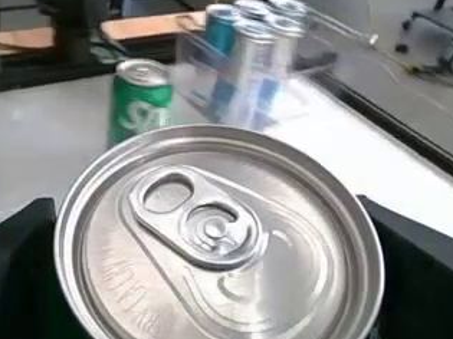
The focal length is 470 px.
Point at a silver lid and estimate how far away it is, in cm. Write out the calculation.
Location: (220, 266)
Endpoints: (56, 259), (381, 259)
Apparent size = 381 - 56 = 325 px
Physical size: about 6.0 cm
Depth = focal length * physical size / apparent size = 470 * 6.0 / 325 = 8.7 cm
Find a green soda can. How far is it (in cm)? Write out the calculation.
Location: (143, 88)
Endpoints: (111, 101), (170, 105)
Apparent size = sqrt((170 - 111)^2 + (105 - 101)^2) = 59 px
Physical size: about 6.1 cm
Depth = focal length * physical size / apparent size = 470 * 6.1 / 59 = 48.6 cm
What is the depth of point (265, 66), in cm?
59.5
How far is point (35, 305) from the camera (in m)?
0.09
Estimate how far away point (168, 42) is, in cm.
81.8
